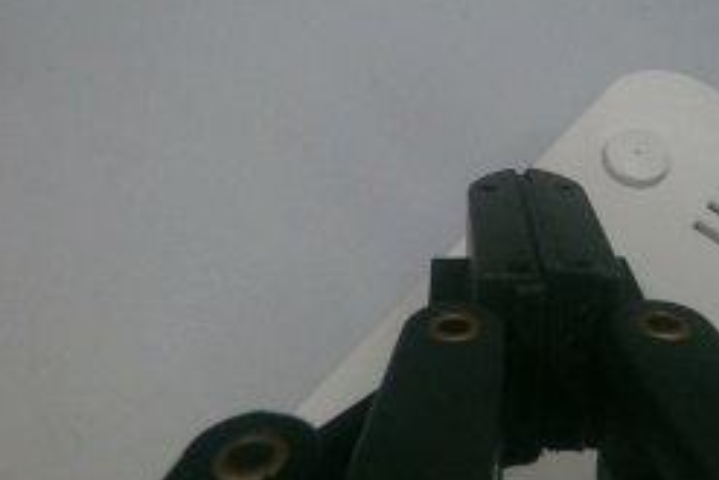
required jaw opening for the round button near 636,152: 1.4 centimeters
